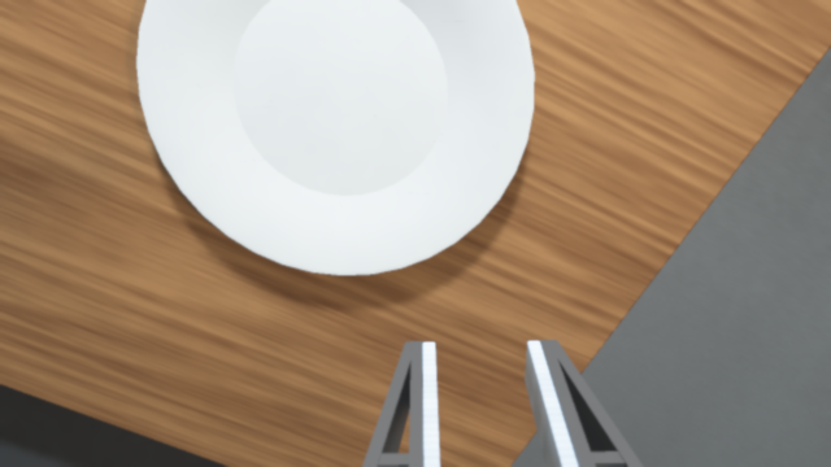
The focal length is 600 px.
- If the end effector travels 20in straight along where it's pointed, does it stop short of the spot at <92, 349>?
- No
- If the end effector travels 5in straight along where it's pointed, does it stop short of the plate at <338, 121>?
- Yes
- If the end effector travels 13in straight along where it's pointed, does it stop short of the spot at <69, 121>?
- No
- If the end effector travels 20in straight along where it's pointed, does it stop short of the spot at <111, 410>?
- No
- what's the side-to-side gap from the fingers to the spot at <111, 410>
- Left by 10in
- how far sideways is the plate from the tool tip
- Left by 2in
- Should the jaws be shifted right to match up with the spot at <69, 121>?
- No
